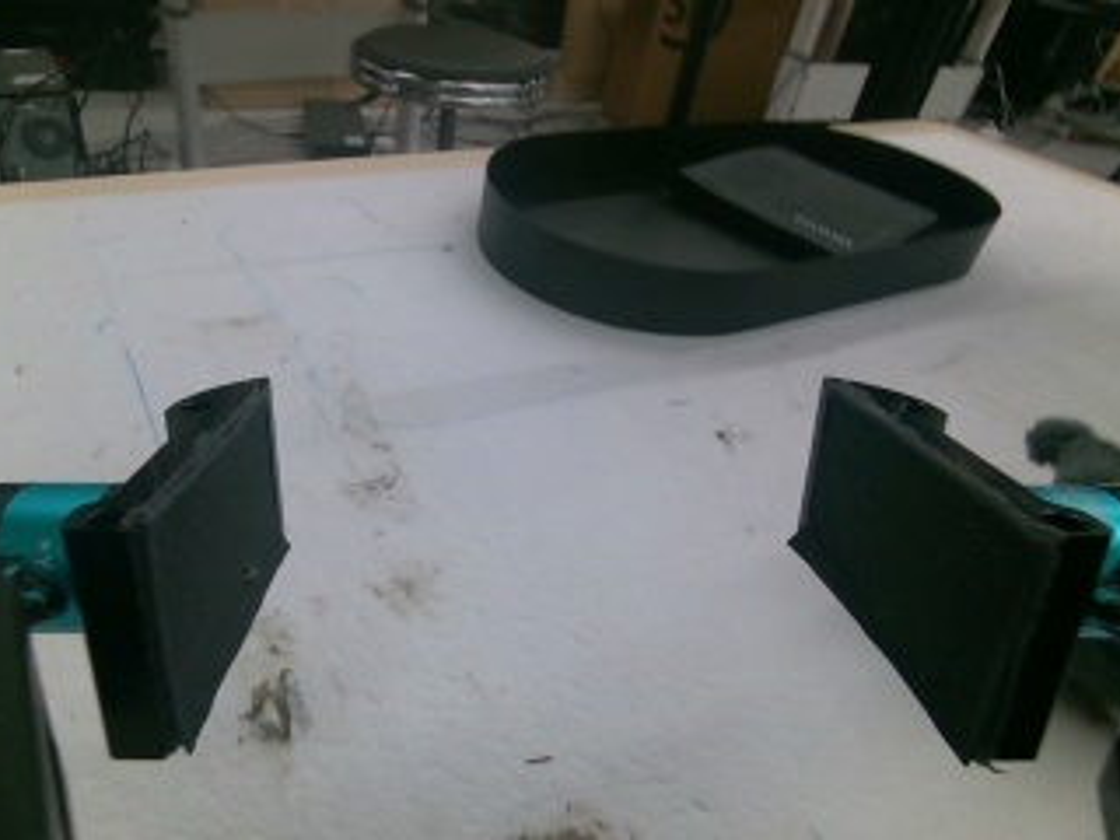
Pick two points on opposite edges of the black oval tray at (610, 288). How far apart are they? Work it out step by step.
Physical size ~ 25.0 cm
Edge pixels: (477, 229), (992, 229)
Apparent size = 992 - 477 = 515 px
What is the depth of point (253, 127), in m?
2.22
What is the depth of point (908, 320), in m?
0.34
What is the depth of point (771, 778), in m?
0.16
